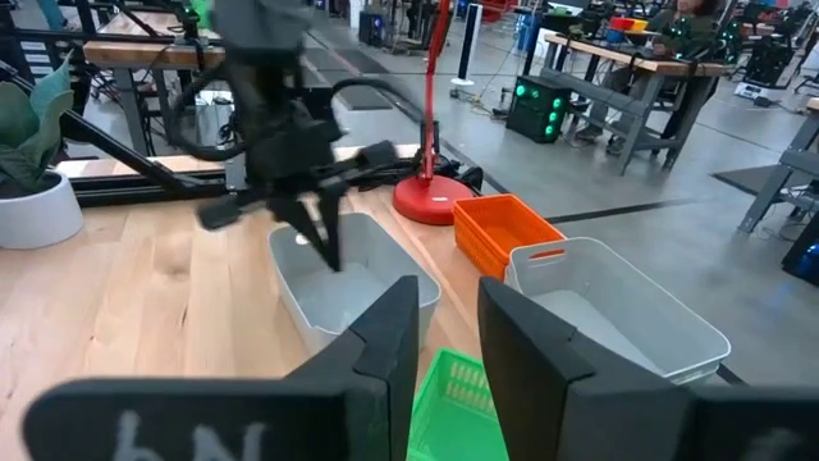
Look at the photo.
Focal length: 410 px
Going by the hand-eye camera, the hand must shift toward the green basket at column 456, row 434 down.
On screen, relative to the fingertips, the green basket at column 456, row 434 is lower.
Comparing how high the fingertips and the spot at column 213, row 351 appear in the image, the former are higher.
